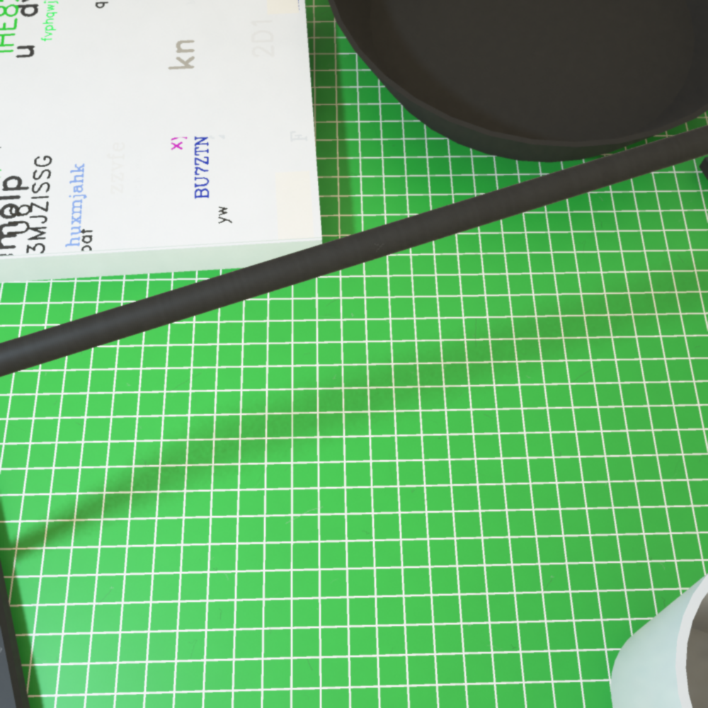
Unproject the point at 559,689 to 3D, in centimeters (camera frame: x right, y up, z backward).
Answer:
(8.5, -13.8, -34.8)

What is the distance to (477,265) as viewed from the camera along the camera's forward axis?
1.400 feet

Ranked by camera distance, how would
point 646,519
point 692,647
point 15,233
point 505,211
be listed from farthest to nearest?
point 15,233, point 646,519, point 692,647, point 505,211

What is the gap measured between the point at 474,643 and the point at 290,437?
120 mm

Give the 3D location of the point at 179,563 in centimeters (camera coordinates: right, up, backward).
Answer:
(-7.5, -9.1, -36.6)

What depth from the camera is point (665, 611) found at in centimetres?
29.5

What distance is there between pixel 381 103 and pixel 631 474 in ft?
0.778

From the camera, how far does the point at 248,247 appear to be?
1.335 feet

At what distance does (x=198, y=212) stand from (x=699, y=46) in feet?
0.973

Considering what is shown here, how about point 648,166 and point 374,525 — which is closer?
point 648,166

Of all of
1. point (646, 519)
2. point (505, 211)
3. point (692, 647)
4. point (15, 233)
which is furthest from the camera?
point (15, 233)

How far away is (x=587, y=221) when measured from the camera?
0.438m

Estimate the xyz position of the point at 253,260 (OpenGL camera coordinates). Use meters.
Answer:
(-0.050, 0.046, -0.418)

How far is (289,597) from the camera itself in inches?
14.22

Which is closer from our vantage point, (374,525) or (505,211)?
(505,211)

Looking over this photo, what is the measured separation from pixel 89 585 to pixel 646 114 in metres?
0.369

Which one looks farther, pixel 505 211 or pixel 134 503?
pixel 134 503

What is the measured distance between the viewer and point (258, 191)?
1.360 feet

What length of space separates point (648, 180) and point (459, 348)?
0.144 metres

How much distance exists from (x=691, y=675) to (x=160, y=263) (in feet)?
0.983

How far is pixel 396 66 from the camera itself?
472 mm

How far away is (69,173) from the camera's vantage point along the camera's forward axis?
417 mm

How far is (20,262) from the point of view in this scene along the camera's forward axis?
403 mm
